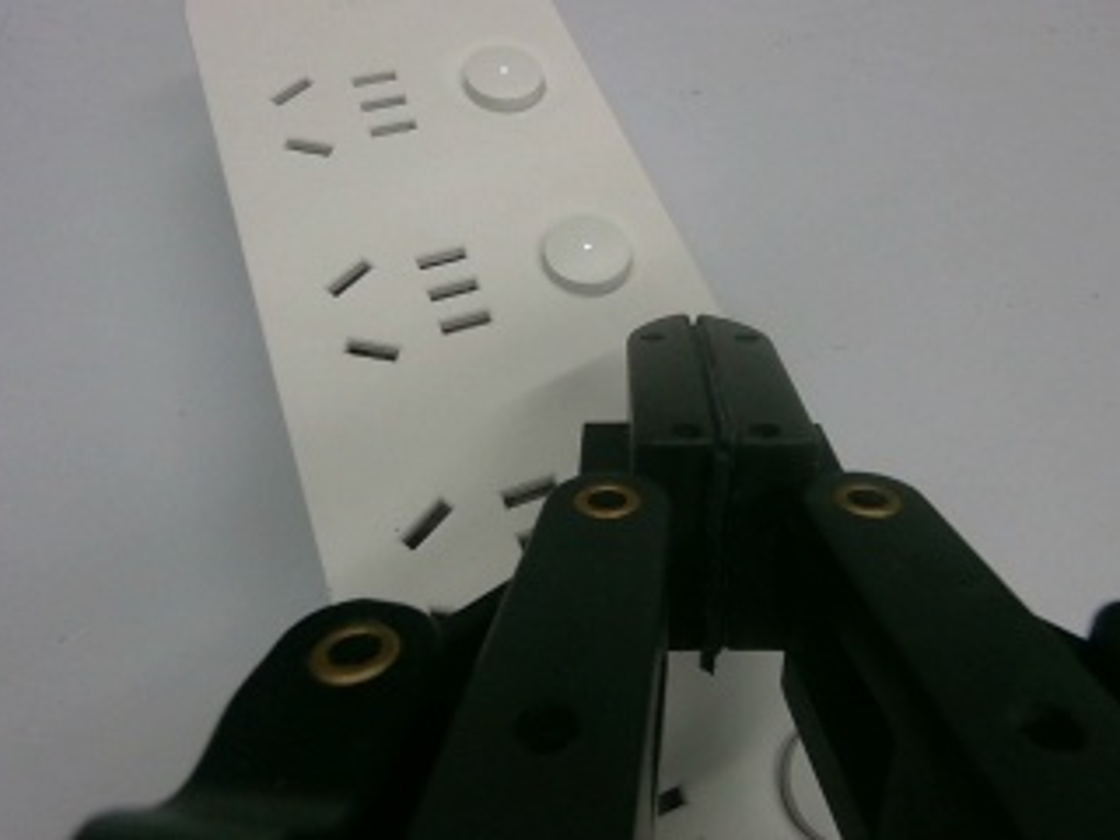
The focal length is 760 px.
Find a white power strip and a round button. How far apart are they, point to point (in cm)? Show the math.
White power strip: at (404, 264), depth ≈ 11.7 cm
Round button: at (586, 253), depth ≈ 12.1 cm
Gap across the image ≈ 2.8 cm
Depth gap = 12.1 − 11.7 = 0.4 cm
Straight-line distance = √(gap across the image² + depth gap²) = √(2.8² + 0.4²) = 2.8 cm
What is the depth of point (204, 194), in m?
0.158
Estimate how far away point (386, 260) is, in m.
0.117
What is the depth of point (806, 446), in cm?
8.0
